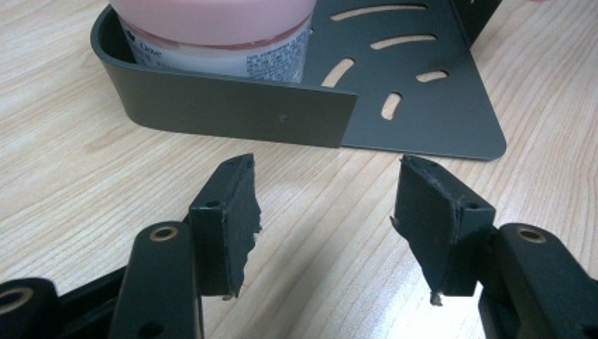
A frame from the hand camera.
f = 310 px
Query: Compute the depth of the spot at [260, 54] in camera coordinates. Measure in centimetres. Digits only.
Result: 13.0
Query: distance camera the spot at [535, 141]
Measure in centimetres. Digits only.
Result: 18.7
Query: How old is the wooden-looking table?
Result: Can't tell from the photo
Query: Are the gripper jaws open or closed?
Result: Open
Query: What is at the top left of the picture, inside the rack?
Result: A container with a pink top
